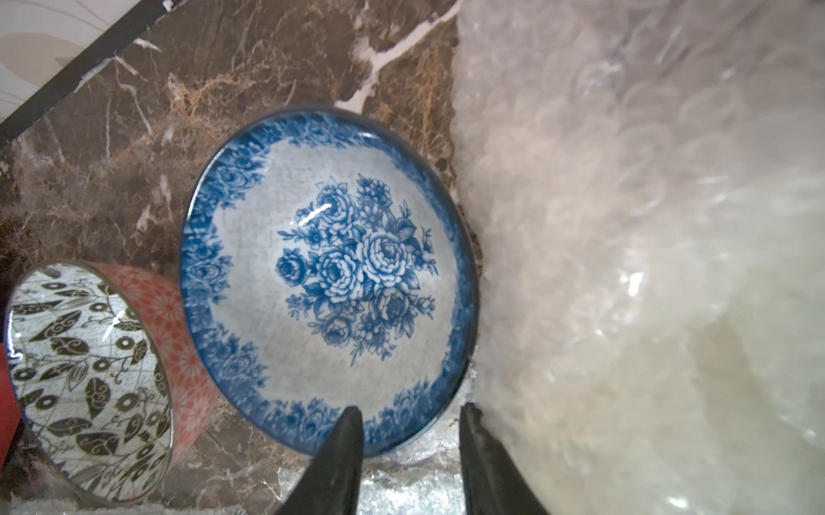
In image coordinates, the gripper lies on the following side of the blue-patterned bowl at (x=331, y=283): right.
The vertical direction in the image that takes the gripper toward the blue-patterned bowl at (x=331, y=283) is up.
